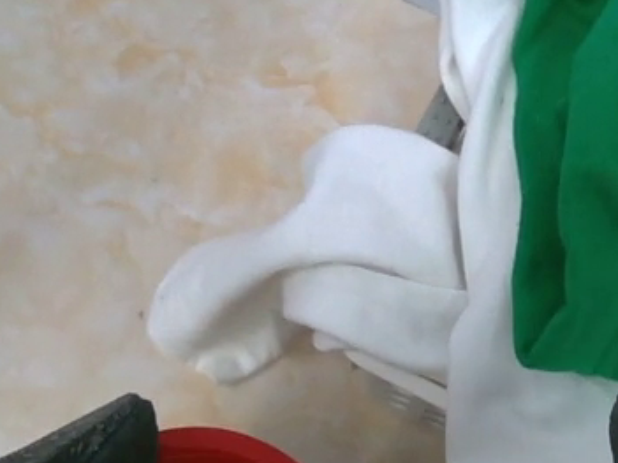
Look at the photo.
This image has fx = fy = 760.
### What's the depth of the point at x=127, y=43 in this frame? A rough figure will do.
The camera is 36 cm from the point at x=127, y=43.

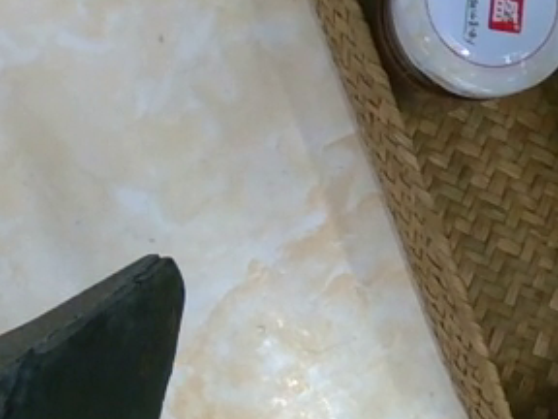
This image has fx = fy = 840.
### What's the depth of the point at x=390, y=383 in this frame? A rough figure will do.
The camera is 36 cm from the point at x=390, y=383.

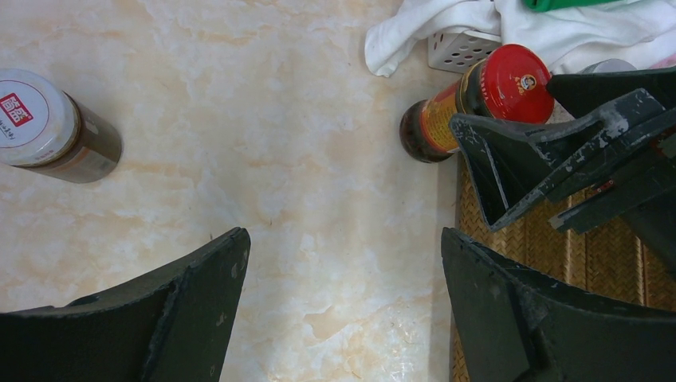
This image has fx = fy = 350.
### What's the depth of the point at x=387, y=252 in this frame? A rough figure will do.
The camera is 35 cm from the point at x=387, y=252.

